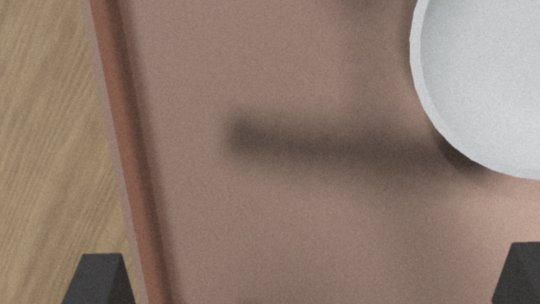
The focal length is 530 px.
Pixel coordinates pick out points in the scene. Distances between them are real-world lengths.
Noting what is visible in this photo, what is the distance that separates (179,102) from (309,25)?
5.5 cm

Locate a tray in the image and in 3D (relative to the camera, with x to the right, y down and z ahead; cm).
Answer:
[293,160], at (0.9, 0.3, 19.5)

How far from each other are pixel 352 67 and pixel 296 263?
7.9 cm

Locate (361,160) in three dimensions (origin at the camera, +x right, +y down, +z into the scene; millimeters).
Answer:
(33, 3, 191)

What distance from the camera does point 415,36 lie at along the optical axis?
155 mm

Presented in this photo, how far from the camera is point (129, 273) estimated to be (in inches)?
8.85

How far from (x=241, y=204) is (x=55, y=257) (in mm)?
88

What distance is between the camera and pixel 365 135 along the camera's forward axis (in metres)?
0.188

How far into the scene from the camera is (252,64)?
0.186 m

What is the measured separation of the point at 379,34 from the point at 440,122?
1.47 inches

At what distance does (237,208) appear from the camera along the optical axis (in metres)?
0.204

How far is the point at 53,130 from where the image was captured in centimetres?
21.0

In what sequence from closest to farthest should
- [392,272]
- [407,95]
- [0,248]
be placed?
[407,95]
[392,272]
[0,248]

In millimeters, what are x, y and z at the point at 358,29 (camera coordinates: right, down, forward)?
(29, -41, 177)

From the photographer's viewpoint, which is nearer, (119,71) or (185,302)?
(119,71)

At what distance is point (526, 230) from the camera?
18.9 cm

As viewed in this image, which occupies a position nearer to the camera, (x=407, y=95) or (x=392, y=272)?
(x=407, y=95)

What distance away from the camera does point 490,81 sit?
17.2cm
